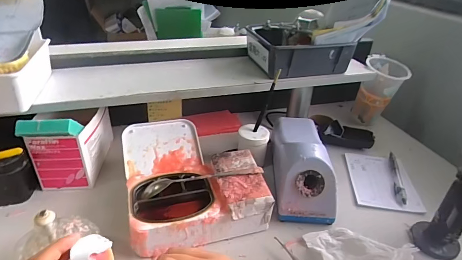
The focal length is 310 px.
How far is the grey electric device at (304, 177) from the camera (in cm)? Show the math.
Edges: (300, 118), (308, 223)
Real size across the view ≈ 18.0 cm
Size in pixels = √((308 − 300)² + (223 − 118)²) = 105 px
Depth = focal length × real size / size in pixels = 310 × 18.0 / 105 = 53.1 cm
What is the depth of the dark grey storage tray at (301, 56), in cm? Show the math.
Edges: (246, 46), (348, 66)
Real size across the view ≈ 20.9 cm
Size in pixels = √((348 − 246)² + (66 − 46)²) = 104 px
Depth = focal length × real size / size in pixels = 310 × 20.9 / 104 = 62.3 cm
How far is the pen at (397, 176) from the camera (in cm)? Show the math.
Edges: (389, 152), (404, 205)
Real size across the view ≈ 9.9 cm
Size in pixels = √((404 − 389)² + (205 − 152)²) = 55 px
Depth = focal length × real size / size in pixels = 310 × 9.9 / 55 = 55.8 cm
